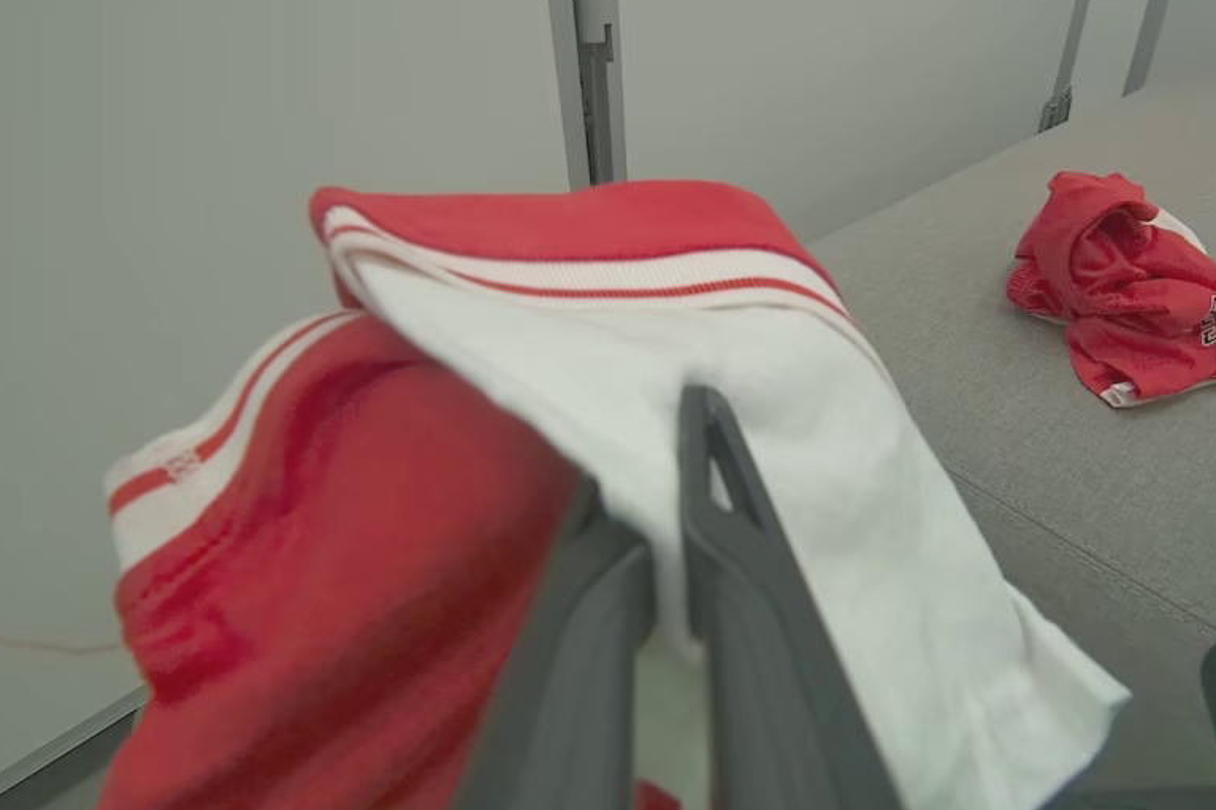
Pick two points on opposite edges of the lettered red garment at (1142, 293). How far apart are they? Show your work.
Real span ≈ 10.9 cm
Edges: (1079, 373), (1189, 234)
Span in the image = sqrt((1189 - 1079)^2 + (373 - 234)^2) = 177 px
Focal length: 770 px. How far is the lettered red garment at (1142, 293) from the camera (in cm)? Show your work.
Distance from the camera = focal length * real span / span in the image = 770 * 10.9 / 177 = 47.4 cm
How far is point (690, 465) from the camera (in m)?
0.086
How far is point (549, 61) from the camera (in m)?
0.690
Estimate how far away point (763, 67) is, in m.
0.882
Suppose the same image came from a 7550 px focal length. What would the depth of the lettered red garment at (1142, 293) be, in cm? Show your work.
Distance from the camera = focal length * real span / span in the image = 7550 * 10.9 / 177 = 464.9 cm
